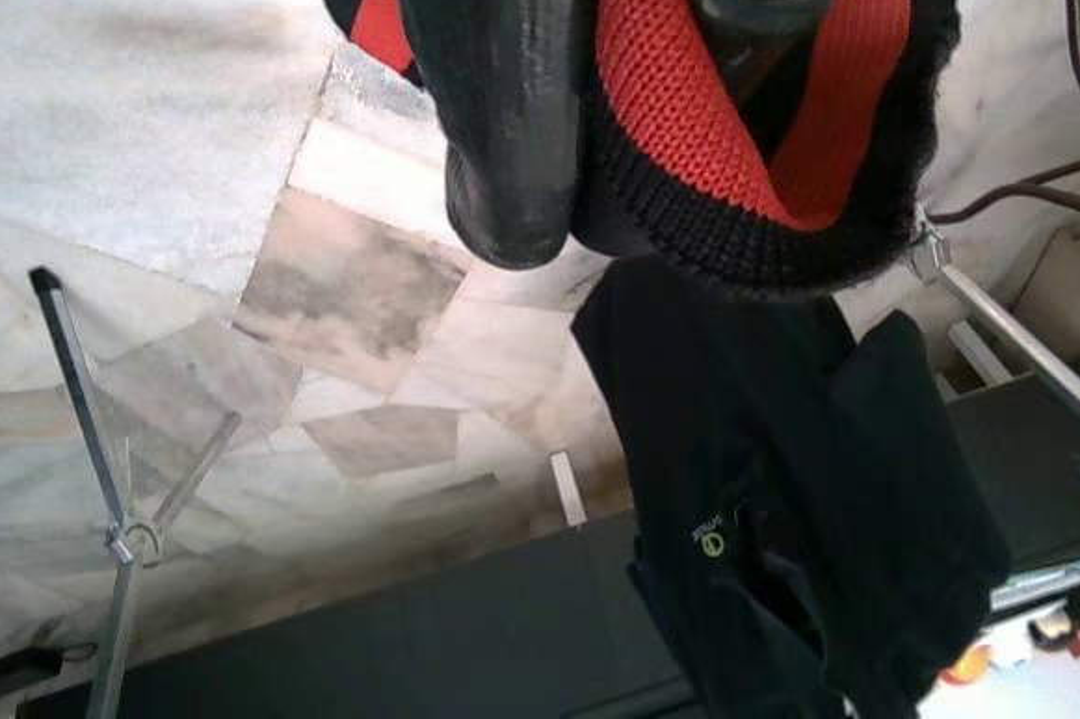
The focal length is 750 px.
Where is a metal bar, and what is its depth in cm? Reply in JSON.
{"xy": [49, 290], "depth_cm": 98.4}
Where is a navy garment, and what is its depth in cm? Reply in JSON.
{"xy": [822, 550], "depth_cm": 67.5}
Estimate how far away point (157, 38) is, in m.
0.795
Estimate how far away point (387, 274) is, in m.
1.146
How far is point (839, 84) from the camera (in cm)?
7.6
